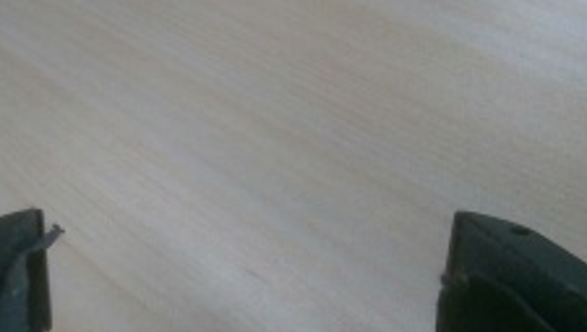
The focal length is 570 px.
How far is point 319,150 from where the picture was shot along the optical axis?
0.16 meters

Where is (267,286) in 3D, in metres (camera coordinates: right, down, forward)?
(-0.007, 0.030, 0.140)

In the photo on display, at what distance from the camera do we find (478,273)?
94 mm

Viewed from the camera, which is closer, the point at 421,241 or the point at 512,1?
the point at 421,241

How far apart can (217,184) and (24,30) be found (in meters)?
0.10

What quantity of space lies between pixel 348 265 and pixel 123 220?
0.06 m

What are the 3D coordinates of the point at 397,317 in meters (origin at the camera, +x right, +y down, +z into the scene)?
(0.024, 0.035, 0.136)

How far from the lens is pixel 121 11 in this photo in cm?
19.8

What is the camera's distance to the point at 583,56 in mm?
181

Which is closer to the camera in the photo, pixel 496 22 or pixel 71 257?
pixel 71 257

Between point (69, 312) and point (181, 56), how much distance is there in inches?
3.57

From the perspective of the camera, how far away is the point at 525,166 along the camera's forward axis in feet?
0.52

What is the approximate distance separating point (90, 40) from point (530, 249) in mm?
156

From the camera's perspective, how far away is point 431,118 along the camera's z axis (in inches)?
6.66

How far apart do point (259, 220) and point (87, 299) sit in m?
0.05

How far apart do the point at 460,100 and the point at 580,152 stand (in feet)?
0.11

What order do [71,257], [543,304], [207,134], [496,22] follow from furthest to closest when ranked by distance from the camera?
1. [496,22]
2. [207,134]
3. [71,257]
4. [543,304]

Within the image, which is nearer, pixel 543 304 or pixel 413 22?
pixel 543 304

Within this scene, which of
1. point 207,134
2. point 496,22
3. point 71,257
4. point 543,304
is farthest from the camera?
point 496,22

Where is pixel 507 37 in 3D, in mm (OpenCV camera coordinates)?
(62, -38, 186)

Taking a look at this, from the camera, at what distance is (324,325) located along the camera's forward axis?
0.14 meters

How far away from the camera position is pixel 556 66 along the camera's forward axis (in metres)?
0.18

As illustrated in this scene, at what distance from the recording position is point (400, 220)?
5.93 inches
